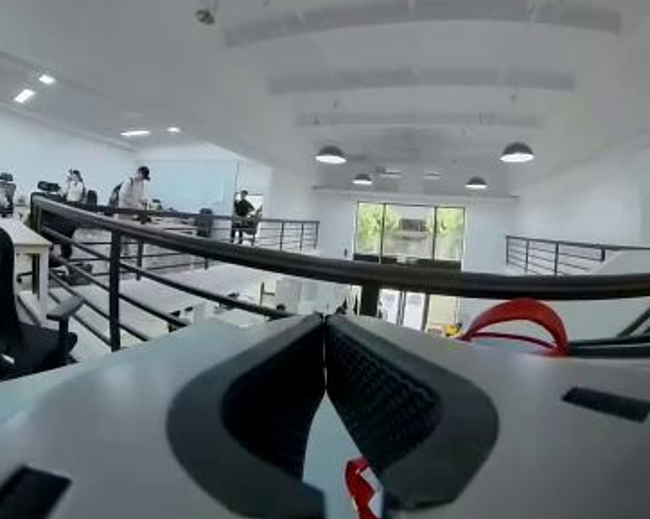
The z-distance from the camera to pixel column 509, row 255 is 7.36 m.
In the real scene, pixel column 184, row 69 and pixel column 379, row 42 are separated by 3.02 m, point to point.
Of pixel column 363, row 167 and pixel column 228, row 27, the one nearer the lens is pixel column 228, row 27.
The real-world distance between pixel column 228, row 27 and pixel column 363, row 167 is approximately 5.60 m.
